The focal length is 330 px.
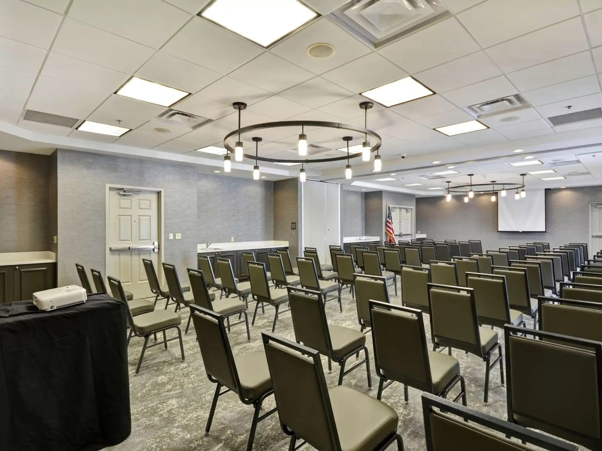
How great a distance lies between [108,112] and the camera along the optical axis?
417cm

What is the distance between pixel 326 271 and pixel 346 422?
5.14m

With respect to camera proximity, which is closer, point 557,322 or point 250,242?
point 557,322

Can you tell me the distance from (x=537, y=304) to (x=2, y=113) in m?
7.06

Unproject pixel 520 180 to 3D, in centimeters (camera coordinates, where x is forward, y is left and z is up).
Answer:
(1036, -704, 146)

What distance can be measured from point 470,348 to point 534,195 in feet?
41.6

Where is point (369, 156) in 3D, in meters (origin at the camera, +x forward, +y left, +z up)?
(3.93, -0.83, 0.84)

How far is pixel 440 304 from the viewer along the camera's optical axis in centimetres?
262

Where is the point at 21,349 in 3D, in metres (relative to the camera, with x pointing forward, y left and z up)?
(1.41, 1.20, -0.54)

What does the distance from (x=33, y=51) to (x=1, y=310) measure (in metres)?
2.35

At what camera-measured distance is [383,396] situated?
2.65 m

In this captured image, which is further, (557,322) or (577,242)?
(577,242)

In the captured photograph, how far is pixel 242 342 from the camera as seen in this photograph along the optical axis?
3.90 metres

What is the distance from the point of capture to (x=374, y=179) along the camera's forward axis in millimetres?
10111

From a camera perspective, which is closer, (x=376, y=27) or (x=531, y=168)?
(x=376, y=27)

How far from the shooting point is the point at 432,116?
176 inches

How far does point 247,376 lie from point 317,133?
404 cm

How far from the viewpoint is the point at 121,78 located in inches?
127

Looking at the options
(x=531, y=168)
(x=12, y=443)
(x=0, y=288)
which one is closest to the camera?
(x=12, y=443)

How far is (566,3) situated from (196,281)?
404cm

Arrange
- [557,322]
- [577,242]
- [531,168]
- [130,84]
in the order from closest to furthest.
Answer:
[557,322], [130,84], [531,168], [577,242]

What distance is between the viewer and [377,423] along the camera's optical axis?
159 cm

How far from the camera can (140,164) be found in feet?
21.0
